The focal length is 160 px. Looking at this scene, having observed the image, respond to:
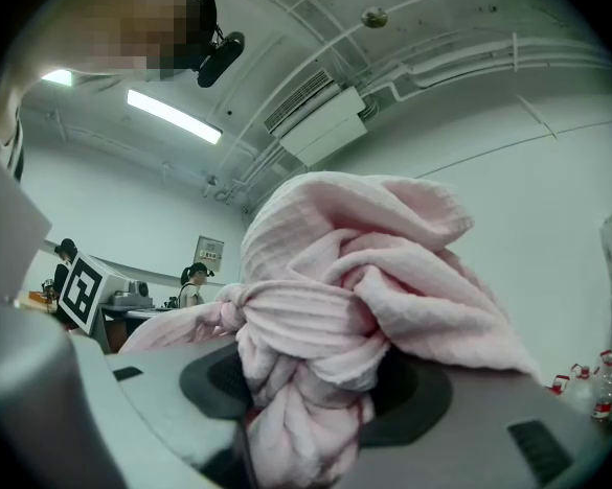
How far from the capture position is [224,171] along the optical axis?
98.57 inches

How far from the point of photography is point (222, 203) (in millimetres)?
2932

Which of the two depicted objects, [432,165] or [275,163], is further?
[275,163]

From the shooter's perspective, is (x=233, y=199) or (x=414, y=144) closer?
(x=414, y=144)

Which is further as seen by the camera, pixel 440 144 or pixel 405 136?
pixel 405 136

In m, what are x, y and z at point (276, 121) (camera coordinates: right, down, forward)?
(-0.325, -1.353, 1.477)

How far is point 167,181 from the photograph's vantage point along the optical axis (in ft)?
7.043

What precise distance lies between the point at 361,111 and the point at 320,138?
54.1 cm

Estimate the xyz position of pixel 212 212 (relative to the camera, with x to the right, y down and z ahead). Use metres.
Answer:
(-1.776, -0.614, 2.747)

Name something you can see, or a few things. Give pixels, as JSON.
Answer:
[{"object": "pink cloth", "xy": [340, 292]}]

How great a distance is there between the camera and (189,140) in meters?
1.841

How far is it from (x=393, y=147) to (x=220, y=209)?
3036 mm

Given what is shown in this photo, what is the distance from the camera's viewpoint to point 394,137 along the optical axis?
4.788 feet

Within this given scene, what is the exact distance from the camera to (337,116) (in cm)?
137.5

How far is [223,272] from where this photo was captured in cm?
267.0

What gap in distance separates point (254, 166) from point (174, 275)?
213.5 cm

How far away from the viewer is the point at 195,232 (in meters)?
2.432

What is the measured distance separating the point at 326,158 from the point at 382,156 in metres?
0.931
